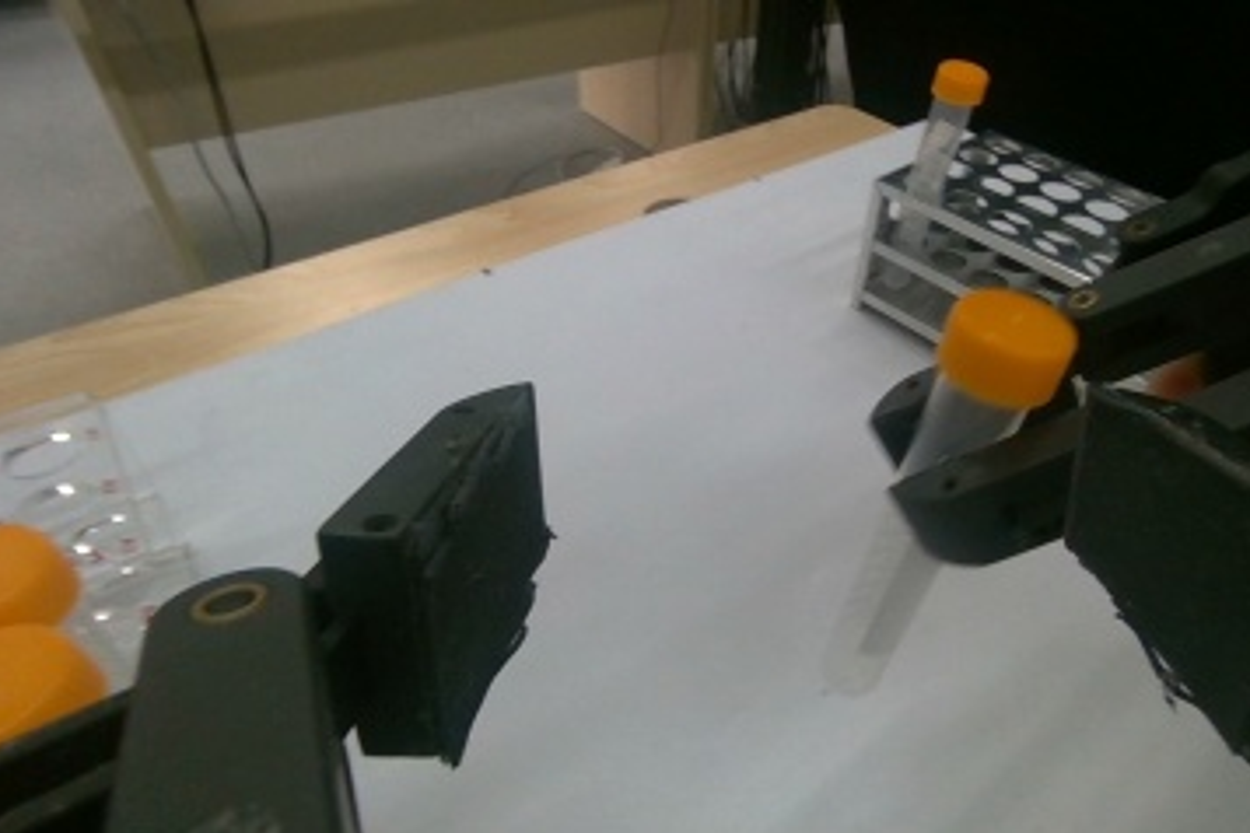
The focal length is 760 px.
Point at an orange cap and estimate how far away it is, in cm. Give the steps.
Pixel: (1010, 341)
Edge pixels: (947, 318), (1063, 376)
Size in the image = sqrt((1063 - 947)^2 + (376 - 318)^2) = 130 px
Real size: about 2.1 cm
Depth = focal length * real size / size in the image = 760 * 2.1 / 130 = 12.3 cm
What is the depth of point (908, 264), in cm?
36.8
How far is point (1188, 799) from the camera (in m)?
0.226
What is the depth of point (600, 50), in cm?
159.7
